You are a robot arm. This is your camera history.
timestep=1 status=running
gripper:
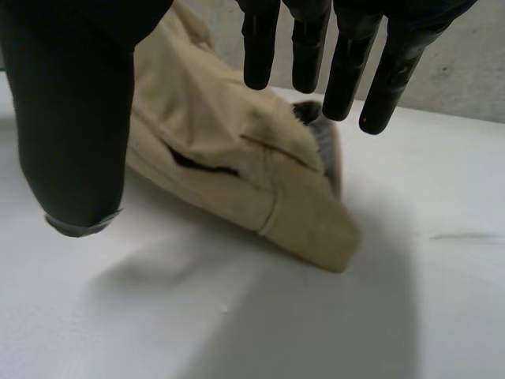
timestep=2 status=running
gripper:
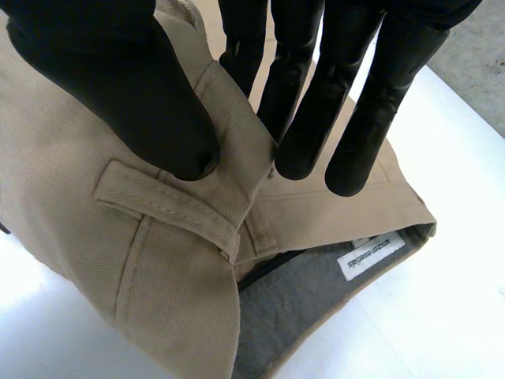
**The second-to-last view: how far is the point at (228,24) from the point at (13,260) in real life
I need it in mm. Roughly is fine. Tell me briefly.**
About 657 millimeters, straight-line.

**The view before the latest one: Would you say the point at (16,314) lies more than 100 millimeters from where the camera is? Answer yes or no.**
yes

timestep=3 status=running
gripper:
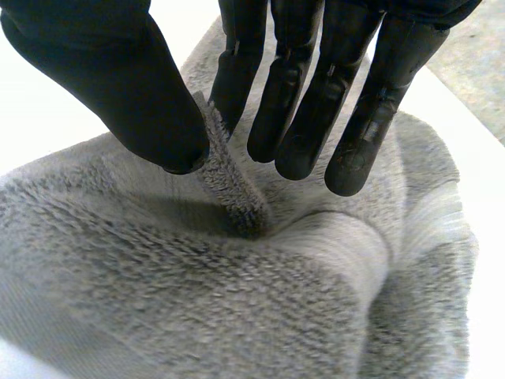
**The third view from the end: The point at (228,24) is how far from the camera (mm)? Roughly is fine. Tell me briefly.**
Approximately 730 millimeters.

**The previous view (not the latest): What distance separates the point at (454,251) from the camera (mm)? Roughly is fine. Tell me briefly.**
I'd say 294 millimeters.

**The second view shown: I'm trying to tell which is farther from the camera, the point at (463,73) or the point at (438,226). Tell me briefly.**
That would be the point at (463,73).

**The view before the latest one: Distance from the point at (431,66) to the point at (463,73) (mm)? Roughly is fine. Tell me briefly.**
Just about 59 millimeters.

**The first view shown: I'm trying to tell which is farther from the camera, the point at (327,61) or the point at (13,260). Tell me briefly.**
The point at (327,61) is the more distant one.

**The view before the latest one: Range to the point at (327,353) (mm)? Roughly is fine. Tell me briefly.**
Its depth is about 186 millimeters.

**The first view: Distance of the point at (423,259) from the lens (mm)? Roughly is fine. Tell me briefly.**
The point at (423,259) sits about 291 millimeters away.

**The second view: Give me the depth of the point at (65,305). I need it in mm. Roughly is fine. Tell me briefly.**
I'd say 145 millimeters.

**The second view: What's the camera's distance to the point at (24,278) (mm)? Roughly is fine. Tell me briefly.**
It's 144 millimeters away.

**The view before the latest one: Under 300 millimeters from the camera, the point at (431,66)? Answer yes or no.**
no

